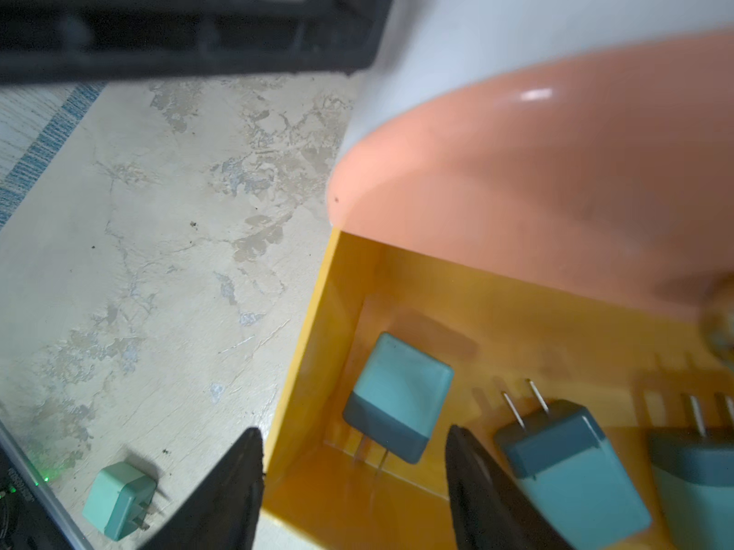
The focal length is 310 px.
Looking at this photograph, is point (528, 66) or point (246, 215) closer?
point (528, 66)

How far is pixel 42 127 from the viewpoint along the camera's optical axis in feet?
1.370

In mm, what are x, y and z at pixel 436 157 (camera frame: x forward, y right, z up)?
(61, 13, 21)

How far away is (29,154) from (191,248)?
0.314m

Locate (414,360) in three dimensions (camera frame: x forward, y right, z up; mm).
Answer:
(153, 23, -39)

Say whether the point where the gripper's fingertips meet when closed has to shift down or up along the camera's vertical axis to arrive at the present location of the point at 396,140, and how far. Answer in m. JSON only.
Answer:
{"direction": "up", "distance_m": 0.076}

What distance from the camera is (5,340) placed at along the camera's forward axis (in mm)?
350

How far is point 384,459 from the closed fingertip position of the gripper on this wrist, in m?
0.077

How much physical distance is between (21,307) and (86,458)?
19.6cm

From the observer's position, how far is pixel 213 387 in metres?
0.298

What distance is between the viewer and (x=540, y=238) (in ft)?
0.236

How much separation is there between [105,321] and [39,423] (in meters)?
0.120

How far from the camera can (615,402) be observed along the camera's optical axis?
0.160 m

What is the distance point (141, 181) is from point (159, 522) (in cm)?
34.1

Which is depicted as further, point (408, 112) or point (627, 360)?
point (627, 360)

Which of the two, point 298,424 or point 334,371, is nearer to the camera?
point 298,424

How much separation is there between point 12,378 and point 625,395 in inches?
22.29

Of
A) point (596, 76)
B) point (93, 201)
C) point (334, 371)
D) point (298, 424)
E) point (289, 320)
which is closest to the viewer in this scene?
point (596, 76)

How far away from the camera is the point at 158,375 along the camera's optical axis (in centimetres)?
31.0

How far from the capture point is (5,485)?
0.978 feet

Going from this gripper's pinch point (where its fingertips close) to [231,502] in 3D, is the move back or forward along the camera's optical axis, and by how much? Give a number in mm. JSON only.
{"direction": "back", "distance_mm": 25}

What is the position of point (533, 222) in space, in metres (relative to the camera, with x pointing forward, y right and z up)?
(0.068, 0.036, 0.010)

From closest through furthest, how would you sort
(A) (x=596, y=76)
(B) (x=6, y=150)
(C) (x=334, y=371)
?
(A) (x=596, y=76) → (C) (x=334, y=371) → (B) (x=6, y=150)

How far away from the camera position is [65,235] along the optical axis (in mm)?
367

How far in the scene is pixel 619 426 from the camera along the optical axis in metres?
0.158

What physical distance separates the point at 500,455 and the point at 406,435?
0.177ft

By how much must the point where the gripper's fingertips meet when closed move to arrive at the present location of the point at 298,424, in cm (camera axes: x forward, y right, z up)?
(3.4, -2.6, -0.8)
